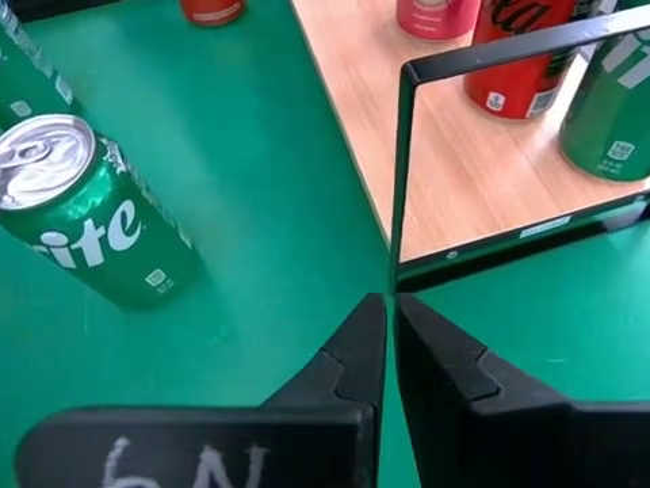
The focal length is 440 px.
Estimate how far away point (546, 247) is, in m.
0.30
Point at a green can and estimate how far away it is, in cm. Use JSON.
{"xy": [67, 194], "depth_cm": 19.7}
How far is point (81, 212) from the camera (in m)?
0.20
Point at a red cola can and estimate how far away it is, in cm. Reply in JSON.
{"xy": [512, 88], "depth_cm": 28.7}
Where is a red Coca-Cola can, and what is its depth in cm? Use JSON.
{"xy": [434, 19], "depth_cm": 32.5}
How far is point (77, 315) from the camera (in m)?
0.29
